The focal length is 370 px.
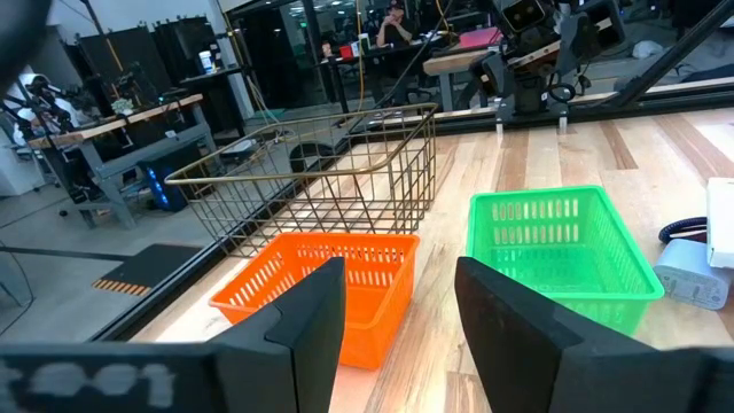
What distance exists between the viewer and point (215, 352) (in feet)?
0.12

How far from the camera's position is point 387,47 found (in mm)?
4253

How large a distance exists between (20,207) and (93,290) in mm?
2525

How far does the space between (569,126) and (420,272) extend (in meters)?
0.46

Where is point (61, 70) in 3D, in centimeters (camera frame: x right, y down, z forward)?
(-270.2, -122.7, 322.4)

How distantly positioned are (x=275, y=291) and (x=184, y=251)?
7.644 ft

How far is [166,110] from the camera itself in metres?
3.40

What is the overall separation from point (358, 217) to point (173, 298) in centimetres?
24.1

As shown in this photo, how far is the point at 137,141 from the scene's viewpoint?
3243mm

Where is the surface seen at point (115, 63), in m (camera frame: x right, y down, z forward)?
(-2.330, -1.346, 3.371)

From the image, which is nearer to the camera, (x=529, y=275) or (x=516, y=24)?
(x=529, y=275)

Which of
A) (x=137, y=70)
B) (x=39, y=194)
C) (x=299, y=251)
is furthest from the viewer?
(x=39, y=194)

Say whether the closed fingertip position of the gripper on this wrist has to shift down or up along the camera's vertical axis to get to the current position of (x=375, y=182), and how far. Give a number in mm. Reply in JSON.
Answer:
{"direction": "up", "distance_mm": 64}

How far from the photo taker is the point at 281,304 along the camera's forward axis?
75 millimetres

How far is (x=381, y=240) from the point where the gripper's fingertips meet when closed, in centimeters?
22.3

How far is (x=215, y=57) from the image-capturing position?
3976 mm

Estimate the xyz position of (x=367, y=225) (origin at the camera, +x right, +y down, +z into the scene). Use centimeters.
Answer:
(-0.2, 1.9, 47.9)

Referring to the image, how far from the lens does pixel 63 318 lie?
1.98m

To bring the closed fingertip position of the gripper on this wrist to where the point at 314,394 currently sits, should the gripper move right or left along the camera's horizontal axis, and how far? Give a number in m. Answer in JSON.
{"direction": "left", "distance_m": 0.020}

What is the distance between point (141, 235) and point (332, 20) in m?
3.23

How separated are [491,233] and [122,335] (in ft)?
1.25

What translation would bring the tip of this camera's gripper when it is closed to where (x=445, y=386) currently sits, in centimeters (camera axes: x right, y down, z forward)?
(4.1, 9.9, 13.9)

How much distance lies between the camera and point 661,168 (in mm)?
449

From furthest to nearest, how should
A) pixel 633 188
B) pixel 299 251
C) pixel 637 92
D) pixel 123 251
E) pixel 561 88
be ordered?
pixel 123 251 → pixel 561 88 → pixel 637 92 → pixel 633 188 → pixel 299 251

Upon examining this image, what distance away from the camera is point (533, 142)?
2.001ft

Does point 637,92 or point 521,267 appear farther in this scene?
point 637,92

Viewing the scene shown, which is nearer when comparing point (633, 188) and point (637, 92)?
point (633, 188)
